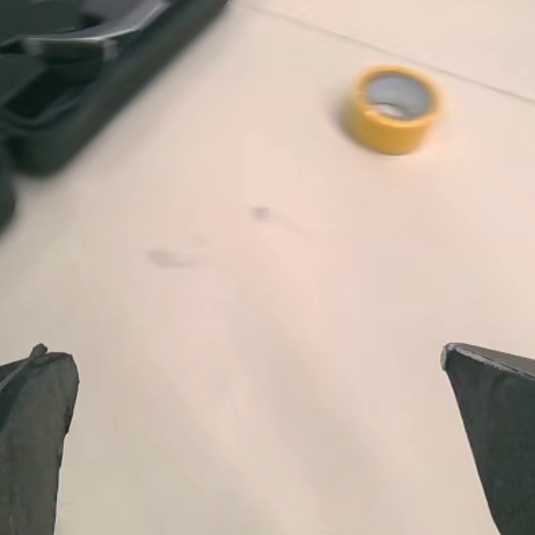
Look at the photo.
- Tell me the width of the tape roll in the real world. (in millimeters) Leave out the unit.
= 42
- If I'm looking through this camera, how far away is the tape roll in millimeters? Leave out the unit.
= 269
